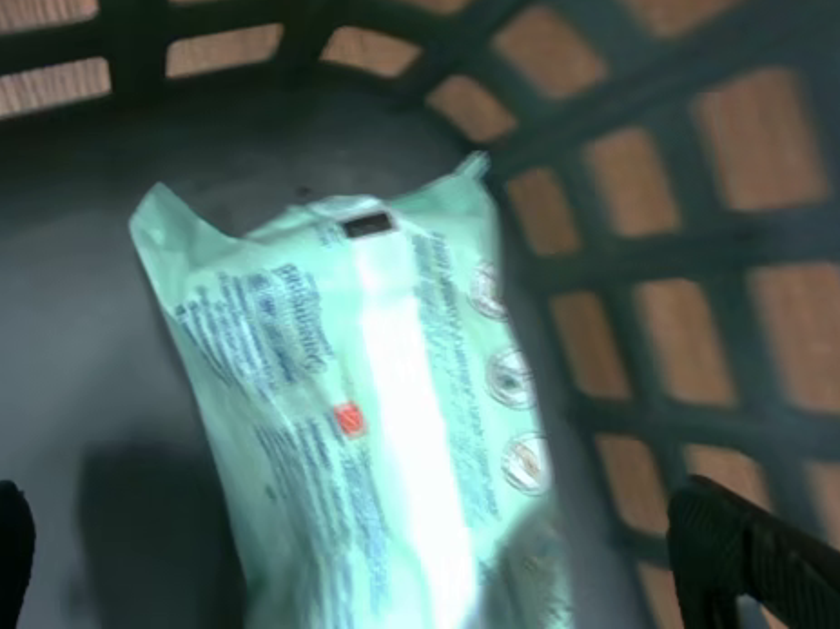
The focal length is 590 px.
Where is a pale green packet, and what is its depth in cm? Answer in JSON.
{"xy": [360, 377], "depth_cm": 10.6}
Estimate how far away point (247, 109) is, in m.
0.123
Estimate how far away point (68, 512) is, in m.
0.113
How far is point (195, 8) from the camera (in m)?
0.091
